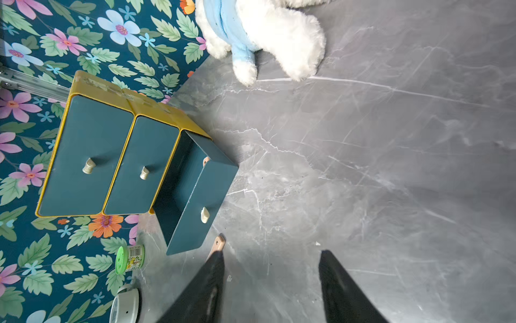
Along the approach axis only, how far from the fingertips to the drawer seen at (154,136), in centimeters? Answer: around 24.4 centimeters
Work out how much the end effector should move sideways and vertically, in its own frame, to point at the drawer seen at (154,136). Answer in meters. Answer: 0.204 meters to the left, then 0.026 meters down
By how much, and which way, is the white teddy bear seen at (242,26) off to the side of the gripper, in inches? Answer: 1.5 inches to the left
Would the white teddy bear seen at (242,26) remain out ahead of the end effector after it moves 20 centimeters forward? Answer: yep
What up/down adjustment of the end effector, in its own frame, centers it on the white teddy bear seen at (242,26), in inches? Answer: 5.2 inches up
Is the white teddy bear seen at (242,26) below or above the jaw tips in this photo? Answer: above
